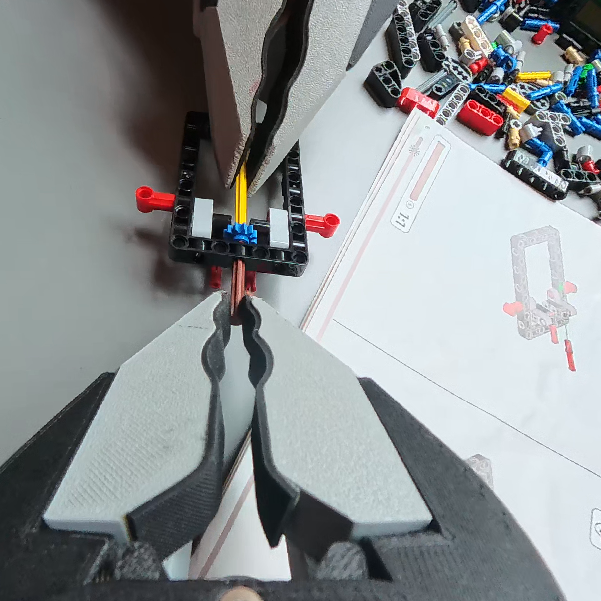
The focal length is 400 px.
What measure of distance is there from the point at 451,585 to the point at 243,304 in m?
0.090

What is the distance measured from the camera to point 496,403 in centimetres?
19.7

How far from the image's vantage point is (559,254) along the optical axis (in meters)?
0.245

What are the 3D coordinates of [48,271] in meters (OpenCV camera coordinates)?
(-0.108, -0.012, 0.156)

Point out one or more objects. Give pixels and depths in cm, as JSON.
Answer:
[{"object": "gear", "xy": [239, 232], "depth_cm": 16.2}, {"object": "brown axle", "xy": [239, 283], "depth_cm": 15.6}]

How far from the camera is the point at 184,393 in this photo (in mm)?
85

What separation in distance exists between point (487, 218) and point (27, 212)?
0.229 meters

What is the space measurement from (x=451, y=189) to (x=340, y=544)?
0.215 metres

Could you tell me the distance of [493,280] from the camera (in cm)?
22.5

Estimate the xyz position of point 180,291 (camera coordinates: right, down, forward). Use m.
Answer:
(-0.054, -0.003, 0.172)

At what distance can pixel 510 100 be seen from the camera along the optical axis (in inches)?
10.64

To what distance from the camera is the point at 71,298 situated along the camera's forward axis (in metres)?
0.155

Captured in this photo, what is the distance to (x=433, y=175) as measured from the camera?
23.7 cm

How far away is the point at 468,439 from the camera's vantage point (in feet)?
0.609

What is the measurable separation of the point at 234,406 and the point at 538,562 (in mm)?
118
